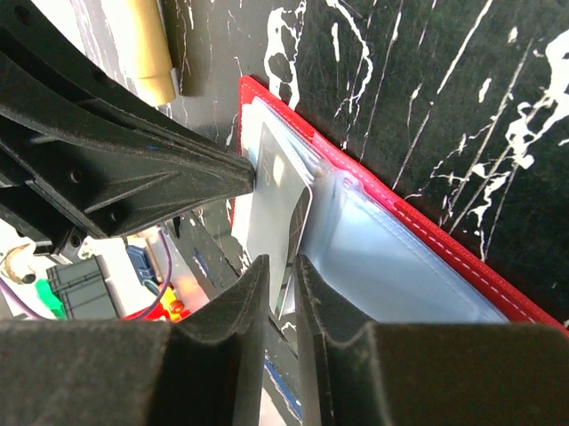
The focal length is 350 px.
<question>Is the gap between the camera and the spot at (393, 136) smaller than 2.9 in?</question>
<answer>No.</answer>
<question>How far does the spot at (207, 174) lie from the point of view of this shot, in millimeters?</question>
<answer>165 mm.</answer>
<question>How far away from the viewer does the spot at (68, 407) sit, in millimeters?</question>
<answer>29 mm.</answer>
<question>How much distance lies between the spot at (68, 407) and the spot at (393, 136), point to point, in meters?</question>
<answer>0.102 m.</answer>
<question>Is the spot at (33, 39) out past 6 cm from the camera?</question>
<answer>Yes.</answer>
